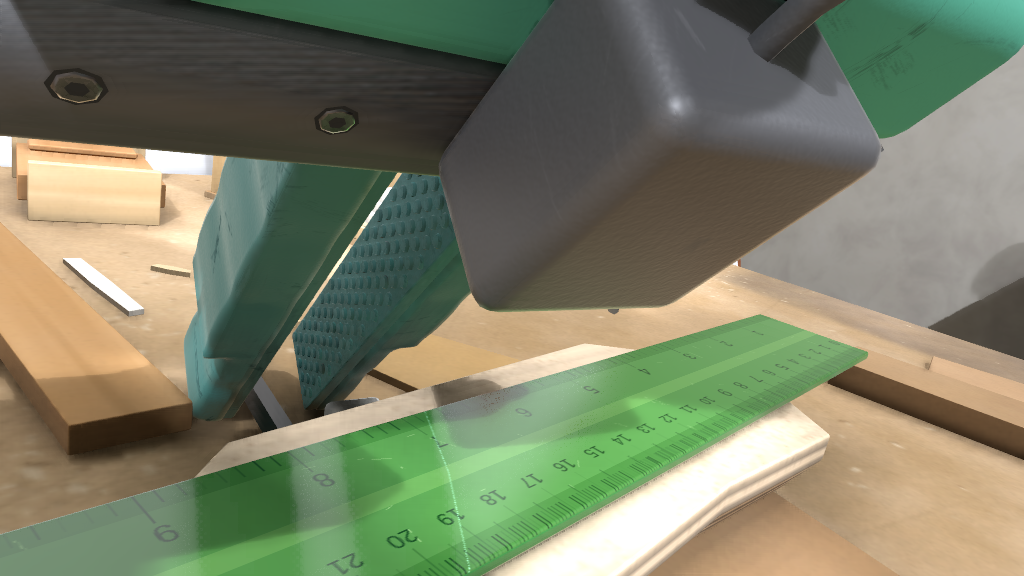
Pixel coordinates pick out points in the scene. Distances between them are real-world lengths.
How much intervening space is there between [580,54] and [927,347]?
420 millimetres

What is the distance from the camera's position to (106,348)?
205 millimetres

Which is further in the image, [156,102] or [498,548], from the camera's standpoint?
[498,548]

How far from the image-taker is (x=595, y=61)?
0.063 m

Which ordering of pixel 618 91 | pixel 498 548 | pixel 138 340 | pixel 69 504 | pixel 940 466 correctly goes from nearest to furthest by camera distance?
pixel 618 91 < pixel 498 548 < pixel 69 504 < pixel 138 340 < pixel 940 466

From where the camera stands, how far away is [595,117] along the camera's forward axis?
6.3cm

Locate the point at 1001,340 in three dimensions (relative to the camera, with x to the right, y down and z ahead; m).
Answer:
(1.407, 0.151, 2.087)

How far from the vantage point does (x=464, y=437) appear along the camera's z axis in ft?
0.461

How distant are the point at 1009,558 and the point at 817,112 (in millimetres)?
194

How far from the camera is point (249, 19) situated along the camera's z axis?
0.064m

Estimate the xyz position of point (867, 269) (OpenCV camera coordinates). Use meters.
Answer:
(1.139, -0.059, 2.327)

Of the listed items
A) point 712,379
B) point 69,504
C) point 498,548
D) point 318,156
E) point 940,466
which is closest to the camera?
point 318,156

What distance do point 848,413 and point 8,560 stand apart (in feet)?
0.911

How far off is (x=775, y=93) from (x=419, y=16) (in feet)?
0.109

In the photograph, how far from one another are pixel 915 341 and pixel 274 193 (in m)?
0.415

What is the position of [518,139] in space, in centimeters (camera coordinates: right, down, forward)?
(0.1, -1.5, 7.3)

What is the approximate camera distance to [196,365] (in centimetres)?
18.0

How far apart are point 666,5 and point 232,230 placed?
93mm

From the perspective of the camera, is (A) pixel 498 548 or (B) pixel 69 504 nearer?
(A) pixel 498 548

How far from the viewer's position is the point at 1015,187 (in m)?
2.039

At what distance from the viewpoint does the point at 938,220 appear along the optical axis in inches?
85.72

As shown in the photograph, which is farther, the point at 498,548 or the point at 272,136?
the point at 498,548

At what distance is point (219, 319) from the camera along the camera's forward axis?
5.50 inches
